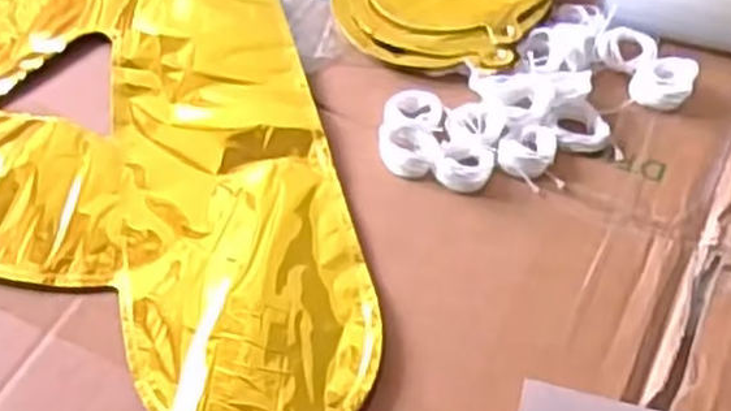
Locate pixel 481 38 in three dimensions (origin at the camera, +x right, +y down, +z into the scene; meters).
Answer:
(0.061, -0.089, 0.506)

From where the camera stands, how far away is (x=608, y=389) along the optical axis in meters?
0.387

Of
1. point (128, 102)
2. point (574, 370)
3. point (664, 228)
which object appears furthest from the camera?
point (128, 102)

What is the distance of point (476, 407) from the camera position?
37.7 centimetres

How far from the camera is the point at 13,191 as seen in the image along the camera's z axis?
1.474 feet

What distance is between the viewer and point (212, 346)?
38.9cm

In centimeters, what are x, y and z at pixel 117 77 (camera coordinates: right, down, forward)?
(-13.4, -7.0, 49.7)

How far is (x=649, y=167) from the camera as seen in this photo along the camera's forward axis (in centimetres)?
46.6

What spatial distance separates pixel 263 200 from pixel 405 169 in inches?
2.78

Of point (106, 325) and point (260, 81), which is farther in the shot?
point (260, 81)

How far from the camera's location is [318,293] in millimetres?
410

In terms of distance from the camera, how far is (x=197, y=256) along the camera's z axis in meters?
0.422

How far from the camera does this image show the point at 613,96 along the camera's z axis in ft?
1.625

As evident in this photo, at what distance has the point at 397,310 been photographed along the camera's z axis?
0.408m

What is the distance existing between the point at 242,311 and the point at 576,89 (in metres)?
0.205

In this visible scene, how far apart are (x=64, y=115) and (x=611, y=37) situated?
295mm

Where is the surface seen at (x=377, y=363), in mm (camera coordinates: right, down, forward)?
(5, 66, 389)

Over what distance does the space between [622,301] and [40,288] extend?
0.260m

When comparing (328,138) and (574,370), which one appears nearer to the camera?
(574,370)

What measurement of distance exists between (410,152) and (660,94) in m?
0.134

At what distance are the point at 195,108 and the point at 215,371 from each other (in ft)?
0.526

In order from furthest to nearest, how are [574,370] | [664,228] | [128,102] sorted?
[128,102] > [664,228] > [574,370]

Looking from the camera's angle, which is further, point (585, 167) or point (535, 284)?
point (585, 167)
